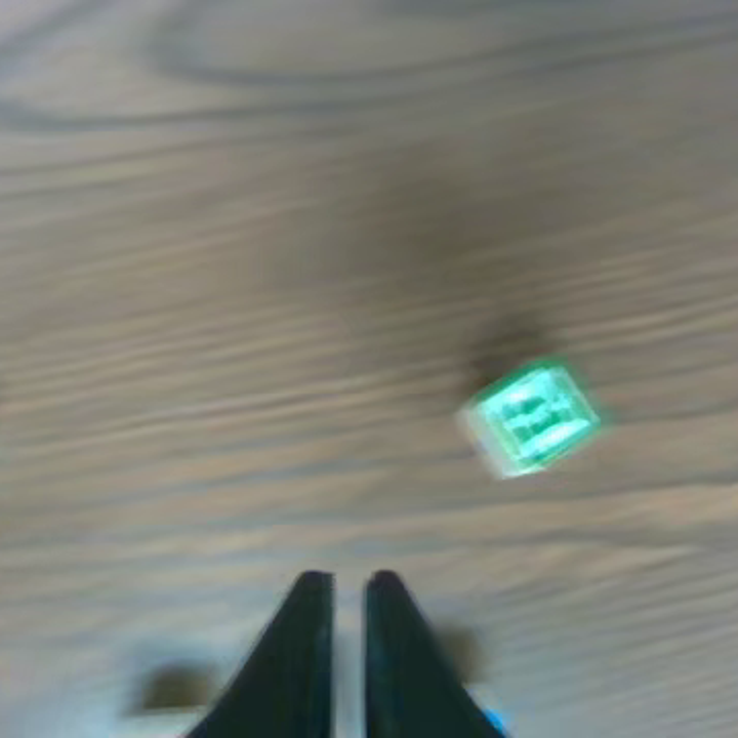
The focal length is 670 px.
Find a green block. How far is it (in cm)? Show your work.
Location: (531, 421)
Edge pixels: (502, 377), (556, 459)
Size in the image = √((556 − 502)² + (459 − 377)²) = 98 px
True size ≈ 3.2 cm
Depth = focal length × true size ÷ size in the image = 670 × 3.2 ÷ 98 = 21.9 cm
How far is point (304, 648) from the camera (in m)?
0.069
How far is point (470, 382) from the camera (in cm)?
25.0
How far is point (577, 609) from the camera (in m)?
0.234
